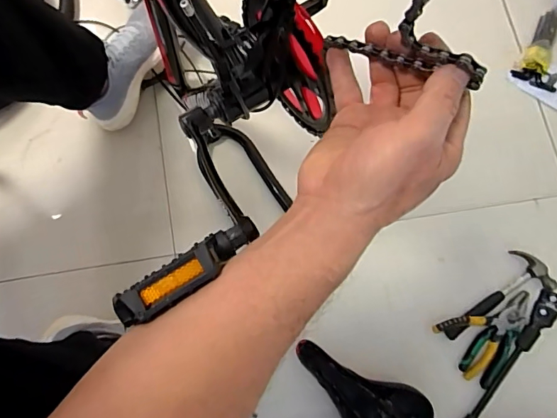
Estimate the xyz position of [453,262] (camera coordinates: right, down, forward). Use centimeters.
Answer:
(31.7, 9.5, 89.5)

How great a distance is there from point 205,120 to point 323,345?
547 mm

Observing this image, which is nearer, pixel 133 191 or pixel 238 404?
pixel 238 404

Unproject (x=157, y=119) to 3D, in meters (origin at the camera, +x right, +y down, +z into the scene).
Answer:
(-0.259, -0.189, 0.900)

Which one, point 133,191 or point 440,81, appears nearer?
point 440,81

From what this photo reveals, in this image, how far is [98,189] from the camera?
0.885m

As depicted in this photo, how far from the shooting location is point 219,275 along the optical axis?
294 mm

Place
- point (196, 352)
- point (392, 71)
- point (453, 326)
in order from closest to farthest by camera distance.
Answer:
1. point (196, 352)
2. point (392, 71)
3. point (453, 326)

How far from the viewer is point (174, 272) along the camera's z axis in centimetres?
29.7

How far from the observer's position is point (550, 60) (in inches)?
38.43

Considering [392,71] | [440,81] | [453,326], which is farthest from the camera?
[453,326]

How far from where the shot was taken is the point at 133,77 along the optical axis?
2.681ft

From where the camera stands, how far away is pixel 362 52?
330 millimetres

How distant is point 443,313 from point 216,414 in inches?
27.73

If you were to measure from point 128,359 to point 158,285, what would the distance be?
4.9 cm

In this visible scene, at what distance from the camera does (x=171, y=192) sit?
35.15 inches

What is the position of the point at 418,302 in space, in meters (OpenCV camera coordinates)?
(0.247, 0.167, 0.877)

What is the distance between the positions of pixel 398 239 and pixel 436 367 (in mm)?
232

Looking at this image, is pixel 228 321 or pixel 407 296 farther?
pixel 407 296

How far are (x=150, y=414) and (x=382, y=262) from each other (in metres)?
0.713

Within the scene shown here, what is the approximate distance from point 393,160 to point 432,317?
26.50 inches

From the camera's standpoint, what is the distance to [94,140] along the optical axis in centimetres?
88.4

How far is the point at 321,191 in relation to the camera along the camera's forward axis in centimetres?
30.0
